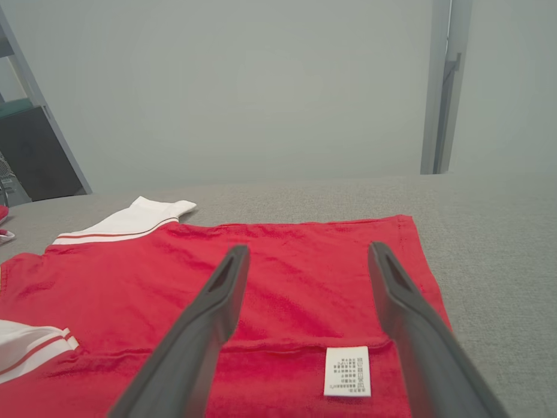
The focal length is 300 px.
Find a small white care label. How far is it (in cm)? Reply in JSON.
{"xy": [346, 370], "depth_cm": 17.5}
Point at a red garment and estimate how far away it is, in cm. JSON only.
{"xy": [304, 286], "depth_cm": 24.5}
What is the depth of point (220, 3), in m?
0.58
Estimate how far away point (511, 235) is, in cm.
28.3
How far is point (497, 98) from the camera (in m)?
0.62
